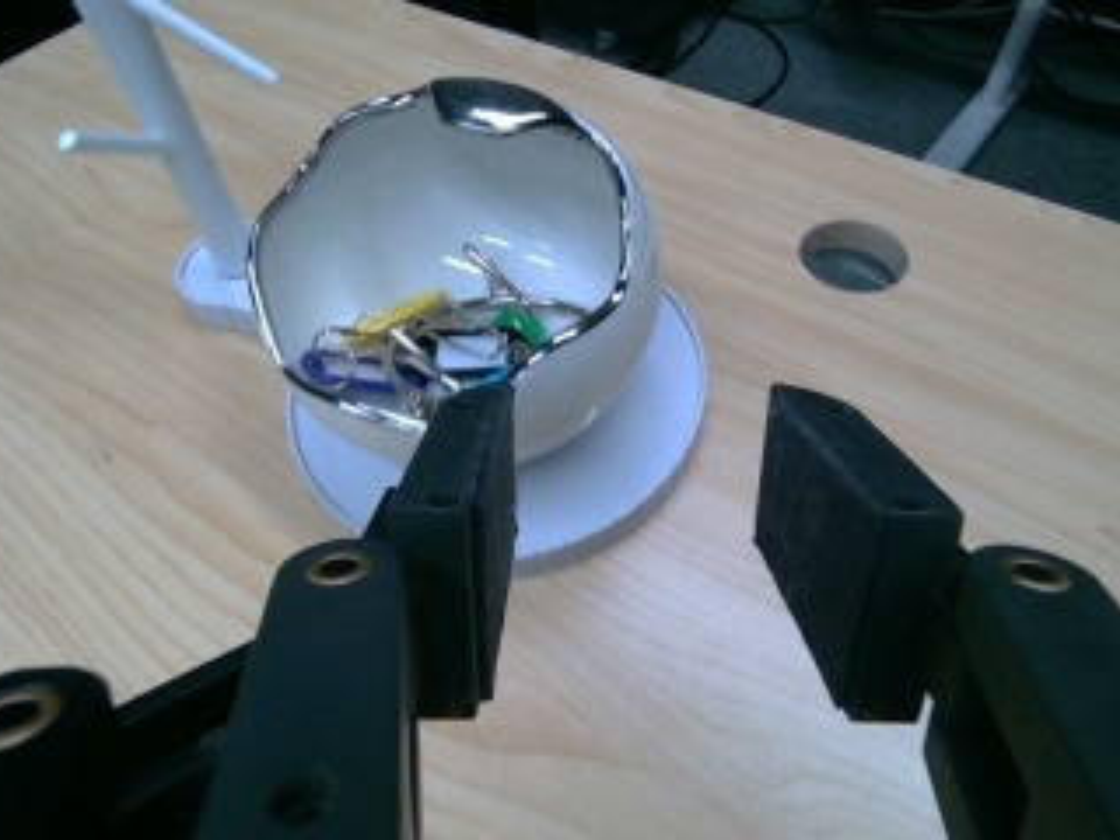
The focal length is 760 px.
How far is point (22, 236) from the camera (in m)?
0.401
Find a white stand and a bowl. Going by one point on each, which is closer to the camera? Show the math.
White stand: at (992, 103), depth: about 143.3 cm
Bowl: at (456, 250), depth: about 30.7 cm
Depths: 30.7 < 143.3
Closer to the camera: bowl
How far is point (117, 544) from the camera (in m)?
0.288
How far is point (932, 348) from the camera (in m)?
0.323
